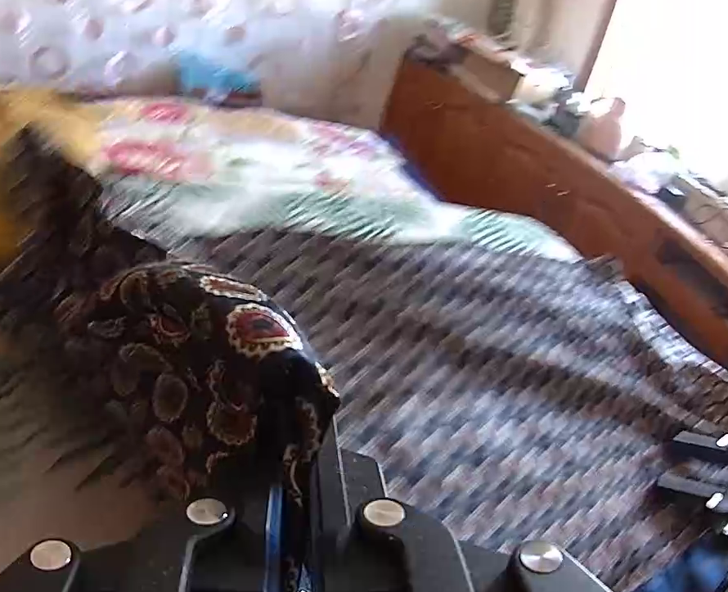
Between the spot at pixel column 594, row 476 and the spot at pixel column 501, row 170, the object deeper in the scene is the spot at pixel column 501, row 170.
Between the spot at pixel column 459, row 192 and the spot at pixel column 456, row 290, the object deeper in the scene is the spot at pixel column 459, row 192.
Between the spot at pixel column 550, row 499 and the spot at pixel column 495, row 148, the object deeper in the scene is the spot at pixel column 495, row 148.
Relative to the camera, the spot at pixel column 525, row 47 sits at a depth of 2.08 m.
distance from the spot at pixel column 459, row 192 to the spot at pixel column 501, row 170 is roughly 0.25 m
